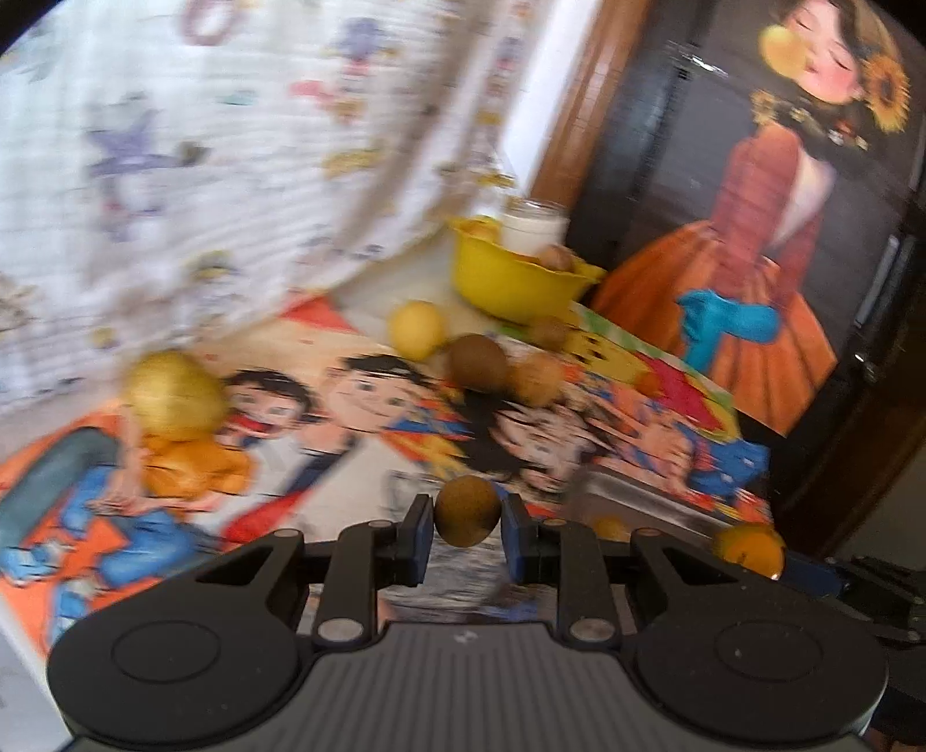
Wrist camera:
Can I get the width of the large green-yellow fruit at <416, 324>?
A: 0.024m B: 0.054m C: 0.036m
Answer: B
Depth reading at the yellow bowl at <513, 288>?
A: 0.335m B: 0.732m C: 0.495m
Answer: C
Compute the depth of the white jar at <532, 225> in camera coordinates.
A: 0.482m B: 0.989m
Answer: A
